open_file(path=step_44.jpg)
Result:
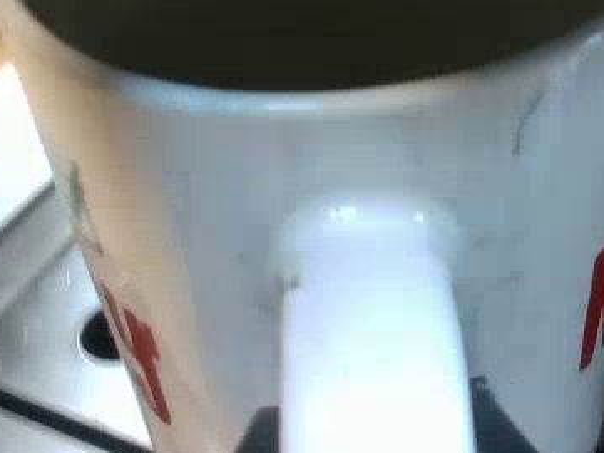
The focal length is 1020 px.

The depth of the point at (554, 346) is 13.2 cm.
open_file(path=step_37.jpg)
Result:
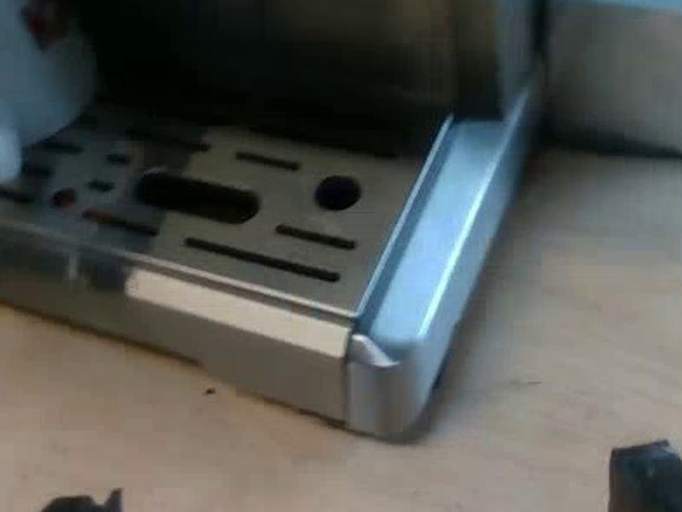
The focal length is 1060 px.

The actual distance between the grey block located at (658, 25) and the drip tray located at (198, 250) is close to 20.0 cm.
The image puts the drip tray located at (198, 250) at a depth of 41.3 cm.
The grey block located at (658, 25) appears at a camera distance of 42.4 cm.
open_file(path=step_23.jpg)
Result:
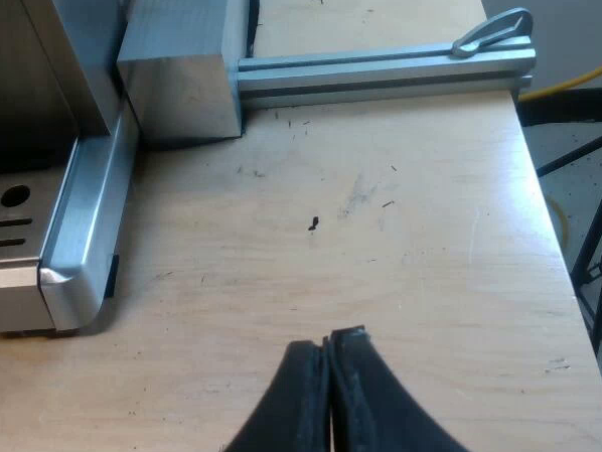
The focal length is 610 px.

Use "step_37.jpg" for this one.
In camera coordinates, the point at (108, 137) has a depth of 45.9 cm.
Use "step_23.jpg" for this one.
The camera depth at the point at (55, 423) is 36.0 cm.
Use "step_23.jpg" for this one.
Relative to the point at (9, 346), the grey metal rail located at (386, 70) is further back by 9.9 cm.
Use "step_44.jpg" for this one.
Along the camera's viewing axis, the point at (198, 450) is 14.1 cm out.
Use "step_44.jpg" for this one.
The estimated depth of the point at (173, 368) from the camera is 13.0 cm.
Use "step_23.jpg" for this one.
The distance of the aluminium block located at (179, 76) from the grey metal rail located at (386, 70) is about 16.2 cm.
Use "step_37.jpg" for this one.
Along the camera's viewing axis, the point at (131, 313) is 42.1 cm out.
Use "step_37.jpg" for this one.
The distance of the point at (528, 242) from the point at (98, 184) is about 18.5 cm.
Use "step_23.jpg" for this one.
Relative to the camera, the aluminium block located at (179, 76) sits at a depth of 45.6 cm.
